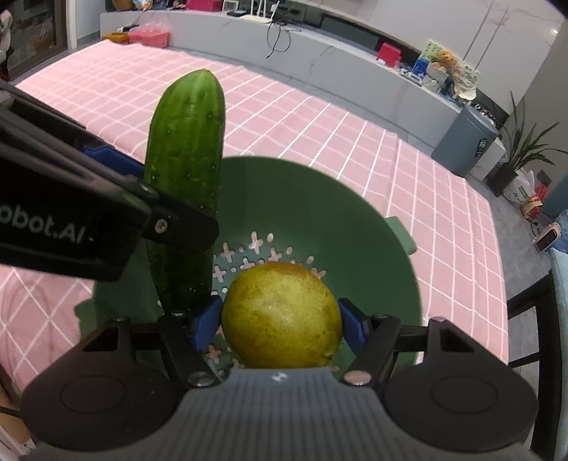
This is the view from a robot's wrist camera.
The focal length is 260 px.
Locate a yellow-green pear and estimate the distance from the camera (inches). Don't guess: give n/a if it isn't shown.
(282, 316), 4.2 inches
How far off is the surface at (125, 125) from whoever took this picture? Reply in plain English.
Along the camera's viewing axis, the surface at (125, 125) is 11.8 inches out.
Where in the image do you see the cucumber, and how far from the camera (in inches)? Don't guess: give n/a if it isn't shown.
(186, 170), 4.0 inches
